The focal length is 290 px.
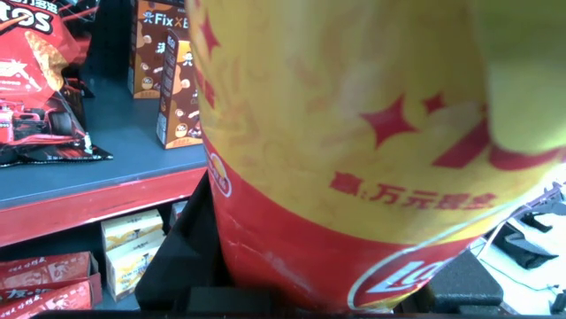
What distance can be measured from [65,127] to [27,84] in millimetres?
53

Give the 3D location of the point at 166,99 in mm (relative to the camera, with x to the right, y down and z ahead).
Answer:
(-154, -81, 397)

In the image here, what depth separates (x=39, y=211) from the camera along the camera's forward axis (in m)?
0.315

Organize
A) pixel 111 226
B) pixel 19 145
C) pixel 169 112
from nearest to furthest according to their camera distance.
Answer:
pixel 19 145
pixel 169 112
pixel 111 226

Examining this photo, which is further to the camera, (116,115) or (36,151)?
(116,115)

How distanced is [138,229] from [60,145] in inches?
12.38

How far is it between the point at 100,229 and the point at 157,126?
12.83 inches

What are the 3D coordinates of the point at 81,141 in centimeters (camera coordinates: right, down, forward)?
(-23.8, -2.1, 34.9)

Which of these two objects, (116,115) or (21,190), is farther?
(116,115)

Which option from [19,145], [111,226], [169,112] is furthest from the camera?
[111,226]

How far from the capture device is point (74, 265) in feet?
1.720

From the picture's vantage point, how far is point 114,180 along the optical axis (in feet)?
1.205

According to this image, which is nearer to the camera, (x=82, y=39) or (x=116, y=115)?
(x=82, y=39)

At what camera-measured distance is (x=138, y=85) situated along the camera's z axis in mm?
493

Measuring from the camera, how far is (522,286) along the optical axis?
1693 mm

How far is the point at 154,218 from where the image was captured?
0.631m

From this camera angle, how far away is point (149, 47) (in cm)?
47.0

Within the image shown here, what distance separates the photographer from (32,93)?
0.307m

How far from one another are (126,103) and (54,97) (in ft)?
0.549

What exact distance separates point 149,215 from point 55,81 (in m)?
0.378

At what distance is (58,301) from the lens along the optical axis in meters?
0.491

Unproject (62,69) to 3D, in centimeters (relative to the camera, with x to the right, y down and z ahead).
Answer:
(-25.2, -10.4, 33.6)

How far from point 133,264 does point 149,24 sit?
446 millimetres
